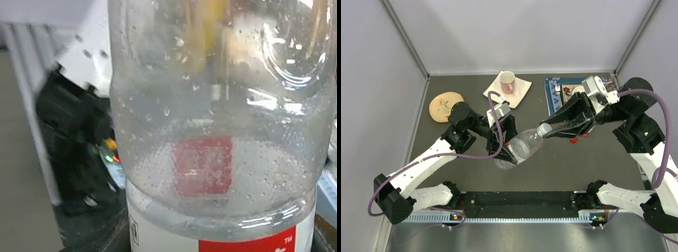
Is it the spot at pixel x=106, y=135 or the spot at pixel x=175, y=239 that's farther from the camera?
spot at pixel x=106, y=135
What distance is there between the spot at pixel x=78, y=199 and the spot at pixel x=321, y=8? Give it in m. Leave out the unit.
0.507
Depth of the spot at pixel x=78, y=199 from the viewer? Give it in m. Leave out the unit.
0.546
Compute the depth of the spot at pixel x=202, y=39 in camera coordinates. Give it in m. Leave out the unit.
0.077
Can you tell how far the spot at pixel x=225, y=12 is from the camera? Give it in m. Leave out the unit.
0.075
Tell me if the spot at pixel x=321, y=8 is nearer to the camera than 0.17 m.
Yes.
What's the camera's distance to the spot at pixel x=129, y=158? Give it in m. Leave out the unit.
0.091
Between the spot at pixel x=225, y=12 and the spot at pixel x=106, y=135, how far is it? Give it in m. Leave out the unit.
0.442
